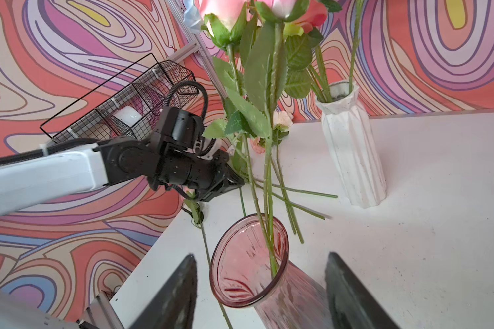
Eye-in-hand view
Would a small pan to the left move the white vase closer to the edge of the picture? yes
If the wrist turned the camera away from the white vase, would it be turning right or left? left
